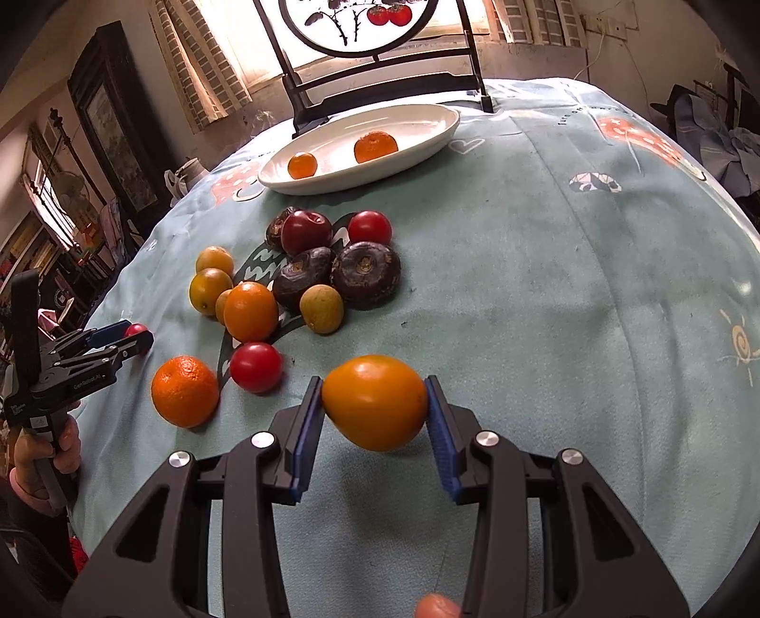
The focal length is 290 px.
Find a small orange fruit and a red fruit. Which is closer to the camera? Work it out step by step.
Small orange fruit: at (183, 387), depth ≈ 13.7 cm
Red fruit: at (307, 230), depth ≈ 20.3 cm
Depths: 13.7 < 20.3
Answer: small orange fruit
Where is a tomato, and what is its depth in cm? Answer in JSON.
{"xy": [254, 363], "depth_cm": 14.7}
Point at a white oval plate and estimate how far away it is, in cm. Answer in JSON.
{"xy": [421, 130], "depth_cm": 32.9}
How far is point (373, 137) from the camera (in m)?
0.254
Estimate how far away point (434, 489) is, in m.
0.101
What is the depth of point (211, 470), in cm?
6.3
